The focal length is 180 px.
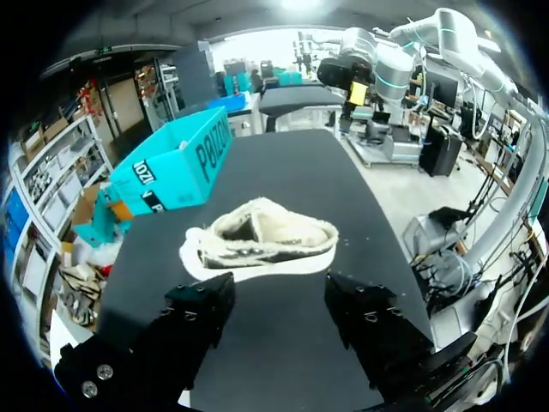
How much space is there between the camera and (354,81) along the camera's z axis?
0.723 feet

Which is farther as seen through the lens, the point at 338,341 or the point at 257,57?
the point at 257,57

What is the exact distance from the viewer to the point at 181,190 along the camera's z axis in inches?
15.39

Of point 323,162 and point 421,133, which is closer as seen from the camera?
point 323,162

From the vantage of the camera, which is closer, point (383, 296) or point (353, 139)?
point (383, 296)

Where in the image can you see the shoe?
[262,243]

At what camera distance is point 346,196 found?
1.299 ft

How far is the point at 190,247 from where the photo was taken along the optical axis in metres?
0.26

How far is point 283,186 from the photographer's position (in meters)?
0.44

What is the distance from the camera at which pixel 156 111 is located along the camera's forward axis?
2726 millimetres

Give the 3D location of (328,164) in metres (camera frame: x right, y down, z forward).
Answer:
(0.142, -0.134, 0.496)

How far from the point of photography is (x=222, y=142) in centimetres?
57.1

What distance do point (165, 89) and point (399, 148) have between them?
13.210 feet

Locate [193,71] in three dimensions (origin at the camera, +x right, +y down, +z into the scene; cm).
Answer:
(-77.0, -124.9, 113.0)

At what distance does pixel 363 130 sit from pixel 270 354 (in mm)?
2831

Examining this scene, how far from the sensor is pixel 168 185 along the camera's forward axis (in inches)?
14.78

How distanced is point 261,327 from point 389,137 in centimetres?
202.4

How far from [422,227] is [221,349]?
41.22 inches
